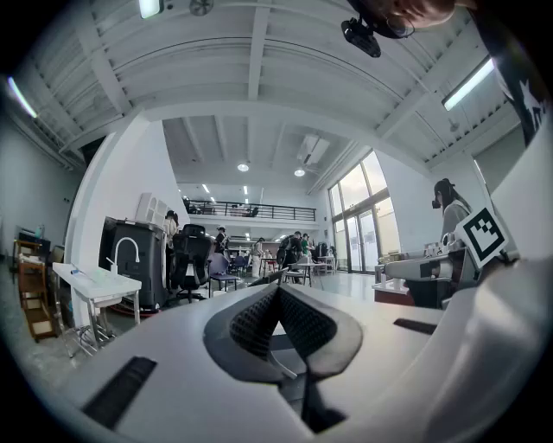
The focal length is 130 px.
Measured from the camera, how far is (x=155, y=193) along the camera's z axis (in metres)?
2.357

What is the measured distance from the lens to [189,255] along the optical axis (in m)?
1.449

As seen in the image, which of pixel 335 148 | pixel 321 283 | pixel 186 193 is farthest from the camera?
pixel 186 193

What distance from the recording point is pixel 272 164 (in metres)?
6.922

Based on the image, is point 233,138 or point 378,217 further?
point 233,138

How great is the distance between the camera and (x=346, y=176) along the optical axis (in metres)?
5.416

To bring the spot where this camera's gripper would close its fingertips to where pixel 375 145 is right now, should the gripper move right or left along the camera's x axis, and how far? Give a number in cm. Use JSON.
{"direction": "right", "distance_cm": 148.2}

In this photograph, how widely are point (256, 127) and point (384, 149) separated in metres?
5.084

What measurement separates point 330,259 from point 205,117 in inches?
312.37

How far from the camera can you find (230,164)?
22.442ft

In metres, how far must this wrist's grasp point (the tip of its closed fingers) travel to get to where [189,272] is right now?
1.792

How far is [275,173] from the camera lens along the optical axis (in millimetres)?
7352

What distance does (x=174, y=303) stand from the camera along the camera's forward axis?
4.490 feet

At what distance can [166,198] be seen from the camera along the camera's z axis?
2.858m

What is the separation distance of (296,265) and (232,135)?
6.150 m

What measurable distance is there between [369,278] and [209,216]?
7141mm

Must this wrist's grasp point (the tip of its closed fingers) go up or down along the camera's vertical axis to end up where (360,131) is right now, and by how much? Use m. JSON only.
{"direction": "up", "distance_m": 1.247}

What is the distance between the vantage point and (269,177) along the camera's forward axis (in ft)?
23.730

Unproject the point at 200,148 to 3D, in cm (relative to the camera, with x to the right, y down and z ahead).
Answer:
(-390.9, -376.1, 565.7)

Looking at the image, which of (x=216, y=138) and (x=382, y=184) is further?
(x=216, y=138)

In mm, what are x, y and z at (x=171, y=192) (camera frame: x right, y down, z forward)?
(-2975, -828, 3099)

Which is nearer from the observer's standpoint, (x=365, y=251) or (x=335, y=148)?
(x=365, y=251)

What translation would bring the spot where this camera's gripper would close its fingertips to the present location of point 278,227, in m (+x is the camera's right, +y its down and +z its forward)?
(0.115, 0.235, 6.685)

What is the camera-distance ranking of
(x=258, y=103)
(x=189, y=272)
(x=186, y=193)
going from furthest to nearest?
(x=186, y=193) > (x=189, y=272) > (x=258, y=103)

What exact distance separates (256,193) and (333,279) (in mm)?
5877

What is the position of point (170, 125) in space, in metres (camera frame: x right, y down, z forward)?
(-4.564, -4.143, 3.969)

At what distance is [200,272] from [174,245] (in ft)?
1.566
